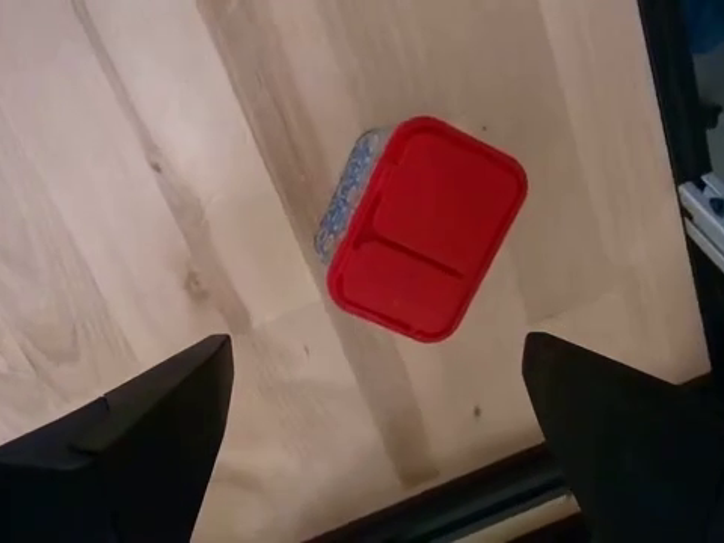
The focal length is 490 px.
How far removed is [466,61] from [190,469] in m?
0.20

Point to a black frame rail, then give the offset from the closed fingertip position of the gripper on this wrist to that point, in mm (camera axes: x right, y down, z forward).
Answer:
(677, 83), offset (146, -109, 130)

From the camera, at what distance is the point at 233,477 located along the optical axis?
0.814ft

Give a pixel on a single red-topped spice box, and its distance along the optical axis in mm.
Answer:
[427,227], 151 mm

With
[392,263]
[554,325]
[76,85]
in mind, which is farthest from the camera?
[554,325]

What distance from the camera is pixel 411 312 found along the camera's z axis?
156mm

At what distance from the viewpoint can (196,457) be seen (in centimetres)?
8.6

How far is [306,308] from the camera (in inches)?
9.24

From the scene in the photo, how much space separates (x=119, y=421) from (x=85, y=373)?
190mm

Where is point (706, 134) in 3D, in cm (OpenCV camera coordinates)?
(16.7, -6.6, 24.8)

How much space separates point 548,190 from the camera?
0.797ft

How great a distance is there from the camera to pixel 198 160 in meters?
0.21

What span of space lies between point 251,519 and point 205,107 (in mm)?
209

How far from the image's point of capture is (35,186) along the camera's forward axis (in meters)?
0.20

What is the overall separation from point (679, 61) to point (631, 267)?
0.10 m

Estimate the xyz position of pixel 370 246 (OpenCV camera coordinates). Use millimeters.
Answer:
(2, -8, 150)

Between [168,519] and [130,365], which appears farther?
[130,365]

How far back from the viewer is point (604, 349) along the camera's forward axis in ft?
0.88

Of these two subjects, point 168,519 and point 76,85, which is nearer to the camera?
point 168,519
